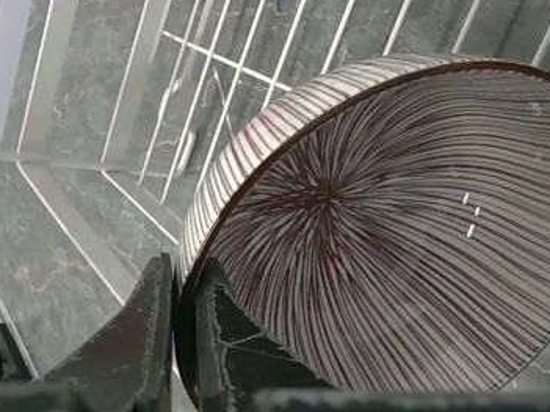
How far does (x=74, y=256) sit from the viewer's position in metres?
0.506

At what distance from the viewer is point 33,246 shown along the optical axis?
57.2cm

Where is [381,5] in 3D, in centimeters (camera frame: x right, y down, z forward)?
(4.8, -9.1, 28.6)

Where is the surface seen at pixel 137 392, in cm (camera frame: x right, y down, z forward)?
(-1.6, 2.2, 7.0)

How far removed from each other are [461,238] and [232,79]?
0.216 m

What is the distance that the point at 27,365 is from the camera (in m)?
0.565

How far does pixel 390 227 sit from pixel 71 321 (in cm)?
39.2

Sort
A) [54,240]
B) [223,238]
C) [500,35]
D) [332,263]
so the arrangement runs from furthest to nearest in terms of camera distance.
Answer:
[54,240] → [500,35] → [332,263] → [223,238]

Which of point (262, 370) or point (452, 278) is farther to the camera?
point (452, 278)

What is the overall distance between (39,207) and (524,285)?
1.607 feet

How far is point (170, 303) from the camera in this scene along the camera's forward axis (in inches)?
4.27

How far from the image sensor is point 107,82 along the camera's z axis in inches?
18.77

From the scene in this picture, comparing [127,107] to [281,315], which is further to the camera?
[127,107]

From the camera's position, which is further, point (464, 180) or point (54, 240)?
point (54, 240)

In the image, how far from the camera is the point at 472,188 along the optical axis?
0.172m

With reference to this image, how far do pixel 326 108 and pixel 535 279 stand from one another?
0.306 feet

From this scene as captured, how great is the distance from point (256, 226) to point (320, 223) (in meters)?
0.020

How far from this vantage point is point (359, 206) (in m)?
0.176

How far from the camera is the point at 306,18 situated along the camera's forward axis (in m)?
0.320

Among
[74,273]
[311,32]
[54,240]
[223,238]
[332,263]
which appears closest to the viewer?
[223,238]

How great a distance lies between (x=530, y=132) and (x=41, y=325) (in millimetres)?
498

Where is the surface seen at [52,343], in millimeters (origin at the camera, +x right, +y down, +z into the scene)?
(-200, 124, 529)

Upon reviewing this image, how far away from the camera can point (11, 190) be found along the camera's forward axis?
0.624 m
